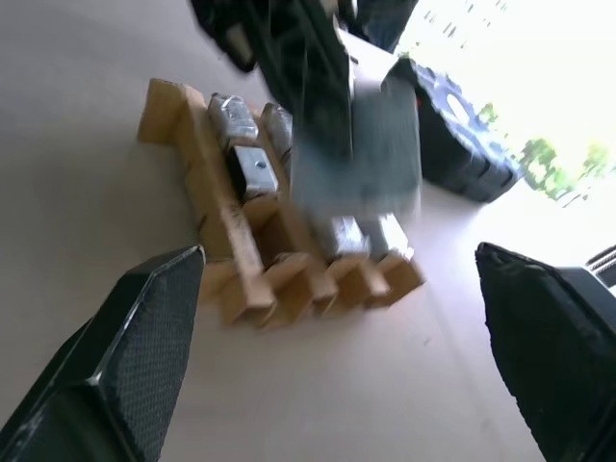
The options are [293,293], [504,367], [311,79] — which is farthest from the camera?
[293,293]

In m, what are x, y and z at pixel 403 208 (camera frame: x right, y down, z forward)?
(0.048, -0.011, 0.184)

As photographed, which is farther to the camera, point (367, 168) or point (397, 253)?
point (397, 253)

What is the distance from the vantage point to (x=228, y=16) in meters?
0.17

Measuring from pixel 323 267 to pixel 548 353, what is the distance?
0.515 feet

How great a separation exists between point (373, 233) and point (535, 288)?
0.18 m

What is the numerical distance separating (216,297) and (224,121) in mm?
111

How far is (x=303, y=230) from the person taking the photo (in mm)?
230

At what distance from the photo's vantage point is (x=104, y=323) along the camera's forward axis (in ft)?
0.21

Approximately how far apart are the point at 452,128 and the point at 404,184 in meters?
0.31

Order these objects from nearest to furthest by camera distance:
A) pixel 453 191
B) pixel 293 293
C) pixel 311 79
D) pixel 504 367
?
pixel 504 367 → pixel 311 79 → pixel 293 293 → pixel 453 191

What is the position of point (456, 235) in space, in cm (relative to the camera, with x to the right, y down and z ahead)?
(16.9, 0.5, 42.0)

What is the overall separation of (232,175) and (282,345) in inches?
4.10

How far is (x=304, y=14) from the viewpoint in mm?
153

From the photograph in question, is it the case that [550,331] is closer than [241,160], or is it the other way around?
[550,331]

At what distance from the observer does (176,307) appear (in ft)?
0.27

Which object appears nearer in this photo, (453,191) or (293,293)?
(293,293)

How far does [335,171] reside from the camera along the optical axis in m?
0.17

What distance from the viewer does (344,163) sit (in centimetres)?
17.3

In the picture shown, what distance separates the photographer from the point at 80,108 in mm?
246

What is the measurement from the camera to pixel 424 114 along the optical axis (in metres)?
0.47

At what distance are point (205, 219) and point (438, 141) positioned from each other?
0.33m

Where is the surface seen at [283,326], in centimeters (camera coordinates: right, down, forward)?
(-1.3, 5.7, 22.7)
